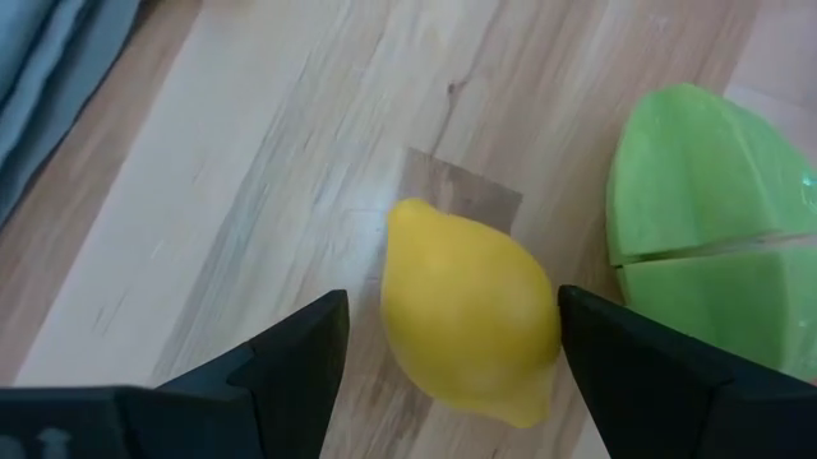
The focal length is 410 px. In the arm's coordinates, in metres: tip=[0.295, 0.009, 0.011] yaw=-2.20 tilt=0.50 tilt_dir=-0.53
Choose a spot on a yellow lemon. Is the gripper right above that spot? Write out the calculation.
Yellow lemon: pixel (471, 313)
Where the gripper would land: (450, 305)
Offset right in the image ≈ 0.003 m
Offset up in the image ≈ -0.001 m
Image right, in the arm's axes = (cos(yaw), sin(yaw)) = (cos(-2.20), sin(-2.20)) = (-0.589, -0.808)
Image up, in the arm's axes = (-sin(yaw), cos(yaw)) = (0.808, -0.589)
Move = offset right · image right + offset up · image up = 0.003 · (-0.589, -0.808) + (-0.001) · (0.808, -0.589) = (-0.003, -0.002) m
Target = tip + move = (0.295, 0.009) + (-0.003, -0.002) = (0.292, 0.007) m
Length of the move = √((-0.003)² + (-0.002)²) = 0.004 m
Lined up (within 0.02 m)? 0.004 < 0.02, so yes
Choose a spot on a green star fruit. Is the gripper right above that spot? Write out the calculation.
Green star fruit: pixel (709, 242)
Where the gripper would land: (450, 305)
Offset right in the image ≈ 0.057 m
Offset up in the image ≈ 0.014 m
Image right, in the arm's axes = (cos(yaw), sin(yaw)) = (cos(-2.20), sin(-2.20)) = (-0.589, -0.808)
Image up, in the arm's axes = (-sin(yaw), cos(yaw)) = (0.808, -0.589)
Move = offset right · image right + offset up · image up = 0.057 · (-0.589, -0.808) + 0.014 · (0.808, -0.589) = (-0.022, -0.054) m
Target = tip + move = (0.295, 0.009) + (-0.022, -0.054) = (0.273, -0.045) m
Length of the move = √((-0.022)² + (-0.054)²) = 0.058 m
Lined up (within 0.02 m)? 0.058 ≥ 0.02, so no
